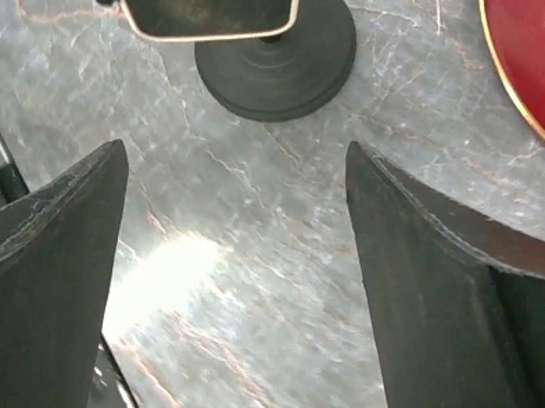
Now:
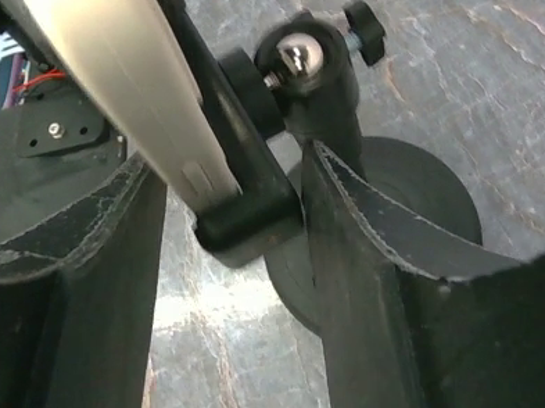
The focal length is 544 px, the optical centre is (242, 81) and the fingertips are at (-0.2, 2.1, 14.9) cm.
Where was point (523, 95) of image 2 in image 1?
[361, 36]
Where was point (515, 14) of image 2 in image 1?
out of view
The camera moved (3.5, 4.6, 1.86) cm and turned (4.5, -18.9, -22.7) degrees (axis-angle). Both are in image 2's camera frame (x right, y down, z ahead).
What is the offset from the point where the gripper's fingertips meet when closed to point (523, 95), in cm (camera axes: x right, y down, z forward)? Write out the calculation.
Same point in image 1: (361, 36)
Lens distortion: small
With the camera's turn undone = (361, 36) rotated by (-4.5, 18.9, 22.7) degrees = (568, 170)
Shift in y = 170 - 95 = 75 px
Pixels from centre = 170 - 81 = 89 px
Depth = (focal length * move down - pixels from centre * move ahead) / shift = (544 * 4.6 - 89 * 1.86) / 75 = (2502.4 - 165.54) / 75 = 2336.86 / 75 = 31.2 cm
Right of the camera = (x - centre x) * depth / focal length = (523 - 242) * 31.2 / 544 = 16.1 cm
Down from the camera = (y - centre y) * depth / focal length = (95 - 81) * 31.2 / 544 = 0.8 cm
Offset = (right, down, depth) - fingertips = (16.1, 0.8, 31.2) - (-0.2, 2.1, 14.9) = (16.3, -1.3, 16.3) cm
Would the fingertips close on that exact spot? no
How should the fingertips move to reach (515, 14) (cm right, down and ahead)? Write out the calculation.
Same point in image 1: out of view, so can't triangulate
Depth by eye: about 33.8 cm
Right of the camera = (x - centre x) * depth / focal length = (515 - 242) * 33.8 / 544 = 17.0 cm
Down from the camera = (y - centre y) * depth / focal length = (14 - 81) * 33.8 / 544 = -4.2 cm
Offset = (right, down, depth) - fingertips = (17.0, -4.2, 33.8) - (-0.2, 2.1, 14.9) = (17.2, -6.3, 18.9) cm
Would the fingertips close on that exact spot? no
